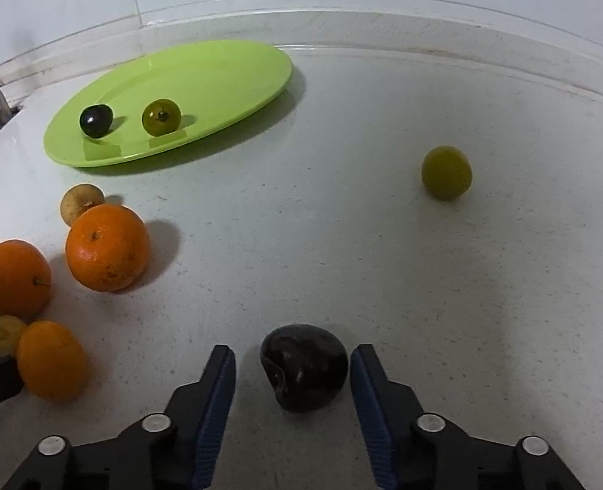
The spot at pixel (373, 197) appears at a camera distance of 19cm.
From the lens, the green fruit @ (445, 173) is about 17cm away.
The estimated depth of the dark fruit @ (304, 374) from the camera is 11cm.
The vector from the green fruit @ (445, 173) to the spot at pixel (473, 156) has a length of 6cm.
